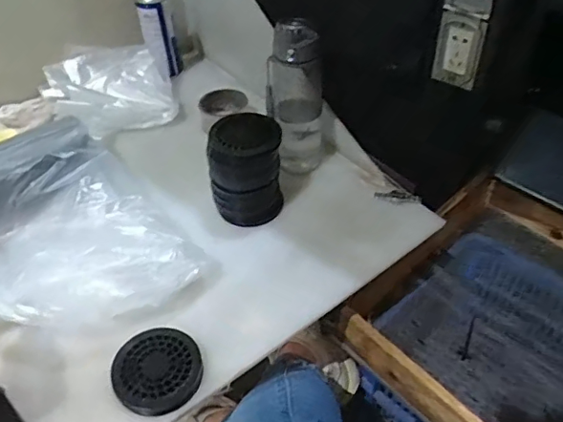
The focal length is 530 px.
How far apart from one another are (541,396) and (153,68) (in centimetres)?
91.8

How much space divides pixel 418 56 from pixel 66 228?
581mm

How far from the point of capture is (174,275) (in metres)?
0.649

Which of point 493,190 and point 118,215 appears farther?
point 493,190

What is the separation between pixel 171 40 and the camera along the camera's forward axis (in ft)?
3.348

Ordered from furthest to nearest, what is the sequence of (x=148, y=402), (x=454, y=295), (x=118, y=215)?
(x=454, y=295) > (x=118, y=215) > (x=148, y=402)

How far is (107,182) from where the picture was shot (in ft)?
2.477

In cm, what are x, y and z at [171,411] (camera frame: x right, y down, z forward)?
(-11.9, 21.7, 57.8)

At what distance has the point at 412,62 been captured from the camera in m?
0.850

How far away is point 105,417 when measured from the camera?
0.573 metres

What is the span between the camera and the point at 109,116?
0.903 m

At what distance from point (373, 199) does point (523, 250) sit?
30.6 cm

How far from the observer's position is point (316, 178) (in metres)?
0.851

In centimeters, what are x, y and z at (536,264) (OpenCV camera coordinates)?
(42.5, 9.0, 89.0)

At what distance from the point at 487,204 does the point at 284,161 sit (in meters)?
0.390

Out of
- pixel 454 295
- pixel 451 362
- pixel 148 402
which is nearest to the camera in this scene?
pixel 148 402

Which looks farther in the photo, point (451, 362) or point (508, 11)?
point (451, 362)

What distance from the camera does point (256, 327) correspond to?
25.71 inches

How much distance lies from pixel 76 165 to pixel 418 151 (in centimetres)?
61.0

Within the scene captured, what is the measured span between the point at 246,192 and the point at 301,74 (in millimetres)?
205

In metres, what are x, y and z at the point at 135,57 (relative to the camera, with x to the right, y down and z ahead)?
(-0.274, -0.287, 1.001)

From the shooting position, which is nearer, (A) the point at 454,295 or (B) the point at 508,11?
(B) the point at 508,11

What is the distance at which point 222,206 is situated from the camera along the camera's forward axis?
774mm
